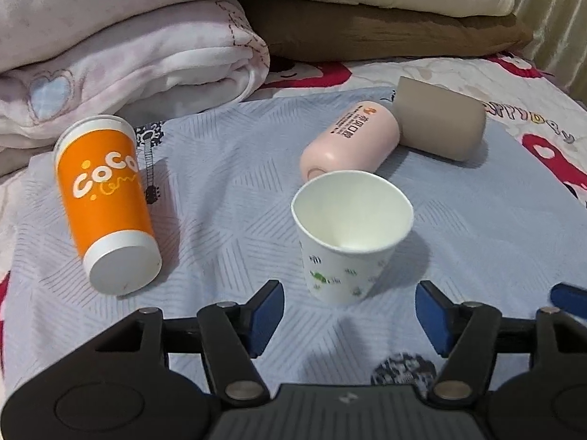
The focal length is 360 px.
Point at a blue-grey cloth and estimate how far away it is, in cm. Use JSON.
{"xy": [228, 216], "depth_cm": 29.5}
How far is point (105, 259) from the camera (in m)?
0.190
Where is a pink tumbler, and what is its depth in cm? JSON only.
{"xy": [349, 142], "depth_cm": 29.9}
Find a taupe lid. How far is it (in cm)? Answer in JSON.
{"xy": [439, 121], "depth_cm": 35.5}
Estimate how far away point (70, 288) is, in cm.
21.6
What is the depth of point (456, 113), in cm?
35.3
